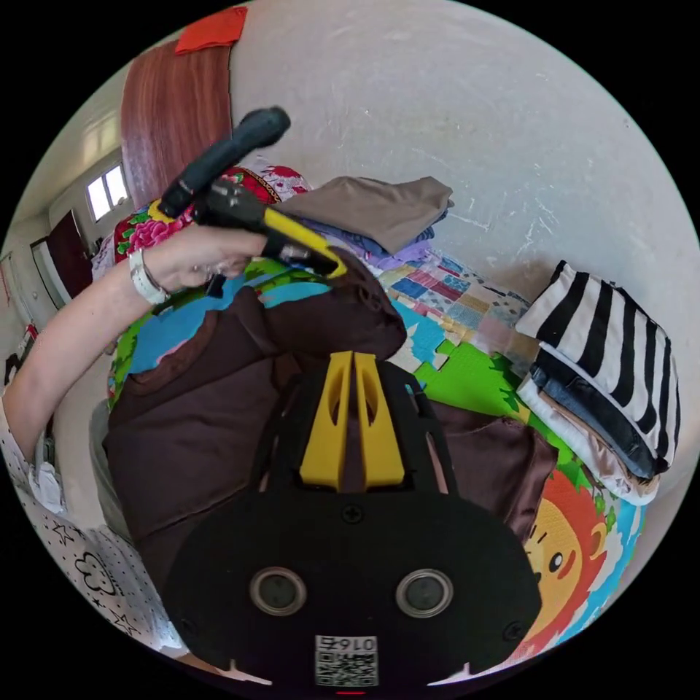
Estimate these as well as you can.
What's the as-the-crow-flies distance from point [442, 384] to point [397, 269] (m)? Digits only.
0.398
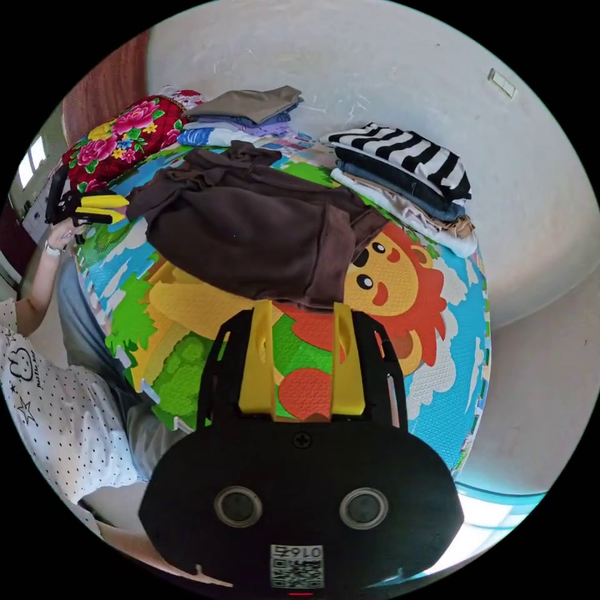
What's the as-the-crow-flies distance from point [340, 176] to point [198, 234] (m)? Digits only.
0.427
